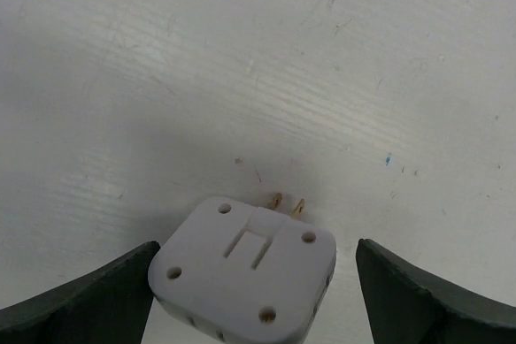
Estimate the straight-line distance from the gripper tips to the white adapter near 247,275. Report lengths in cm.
3 cm
